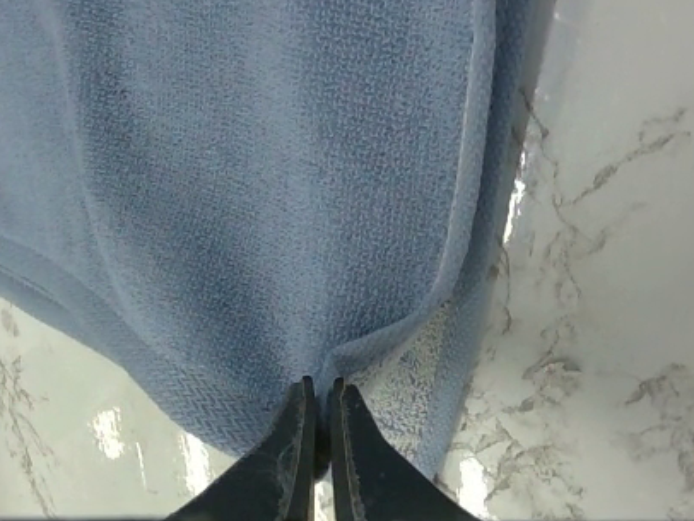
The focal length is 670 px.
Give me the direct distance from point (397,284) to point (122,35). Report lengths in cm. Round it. 11 cm
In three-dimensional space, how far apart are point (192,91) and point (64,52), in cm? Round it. 5 cm
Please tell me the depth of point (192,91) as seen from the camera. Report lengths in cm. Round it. 18 cm
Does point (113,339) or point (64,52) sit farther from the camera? point (113,339)
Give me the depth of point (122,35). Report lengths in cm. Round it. 19 cm
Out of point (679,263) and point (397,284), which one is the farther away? point (397,284)
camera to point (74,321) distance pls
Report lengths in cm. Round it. 25 cm
